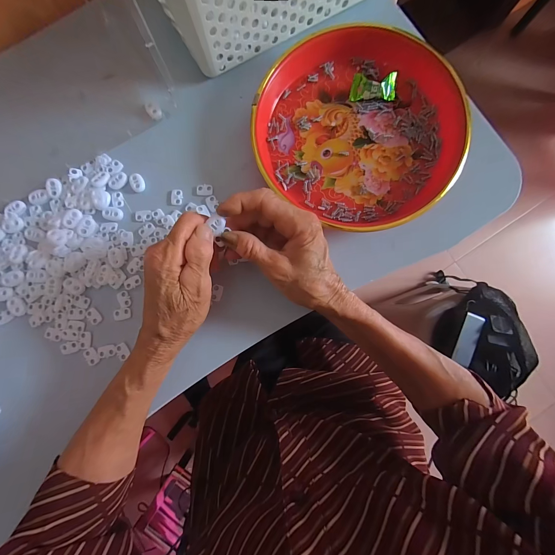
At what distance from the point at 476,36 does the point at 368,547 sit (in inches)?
78.47

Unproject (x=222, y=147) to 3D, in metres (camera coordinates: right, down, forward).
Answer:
(-0.064, -0.150, 0.304)

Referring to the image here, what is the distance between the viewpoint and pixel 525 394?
104.8cm

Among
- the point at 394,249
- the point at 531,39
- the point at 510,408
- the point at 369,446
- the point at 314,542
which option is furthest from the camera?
the point at 531,39

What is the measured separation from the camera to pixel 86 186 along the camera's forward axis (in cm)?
29.5

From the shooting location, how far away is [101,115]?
31.0 cm

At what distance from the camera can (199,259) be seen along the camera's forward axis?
0.211 m

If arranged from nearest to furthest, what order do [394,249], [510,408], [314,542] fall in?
[314,542] → [510,408] → [394,249]

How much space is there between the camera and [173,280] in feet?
0.687

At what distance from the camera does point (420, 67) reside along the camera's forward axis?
285 mm

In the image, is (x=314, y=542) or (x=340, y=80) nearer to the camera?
(x=314, y=542)

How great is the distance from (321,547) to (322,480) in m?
0.065

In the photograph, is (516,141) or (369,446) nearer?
(369,446)

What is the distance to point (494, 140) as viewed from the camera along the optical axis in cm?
30.9

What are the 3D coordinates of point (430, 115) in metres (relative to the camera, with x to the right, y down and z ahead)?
(0.172, -0.182, 0.295)

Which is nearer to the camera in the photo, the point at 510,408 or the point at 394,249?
the point at 510,408

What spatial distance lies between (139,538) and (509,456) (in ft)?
3.093

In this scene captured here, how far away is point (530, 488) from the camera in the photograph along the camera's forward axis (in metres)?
0.200

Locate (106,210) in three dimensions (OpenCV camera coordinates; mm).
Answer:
(-191, -75, 294)

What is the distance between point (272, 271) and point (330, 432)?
0.713 ft

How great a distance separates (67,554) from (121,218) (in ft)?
0.982

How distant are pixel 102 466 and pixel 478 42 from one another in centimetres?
205.4

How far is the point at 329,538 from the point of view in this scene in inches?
7.89
